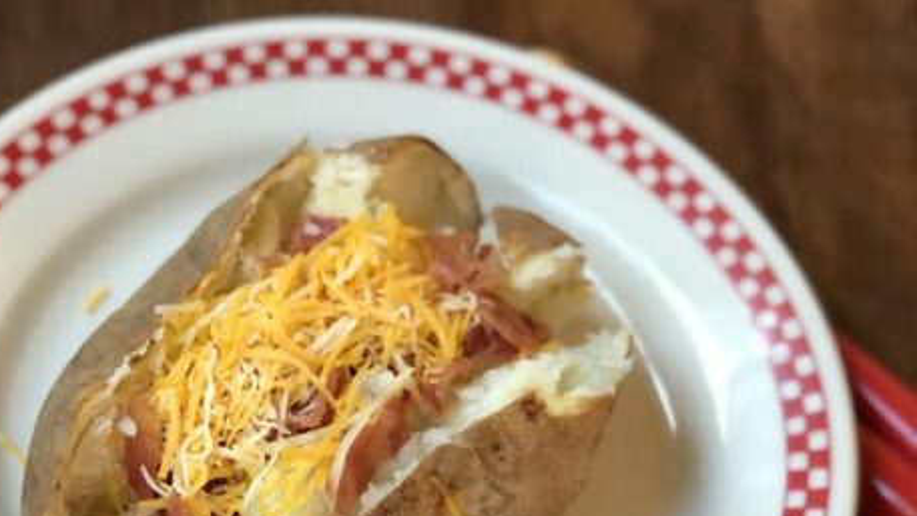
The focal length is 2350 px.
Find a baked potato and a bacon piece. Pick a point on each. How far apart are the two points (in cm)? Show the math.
Baked potato: at (324, 426), depth ≈ 52.2 cm
Bacon piece: at (372, 450), depth ≈ 52.0 cm
Offset across the image ≈ 1.2 cm
Depth offset = 52.2 − 52.0 = 0.2 cm
Distance = √(offset across the image² + depth offset²) = √(1.2² + 0.2²) = 1.2 cm
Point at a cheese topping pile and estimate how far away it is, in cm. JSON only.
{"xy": [287, 368], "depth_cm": 52.4}
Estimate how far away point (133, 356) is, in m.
0.530
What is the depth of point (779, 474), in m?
0.561
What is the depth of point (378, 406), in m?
0.523
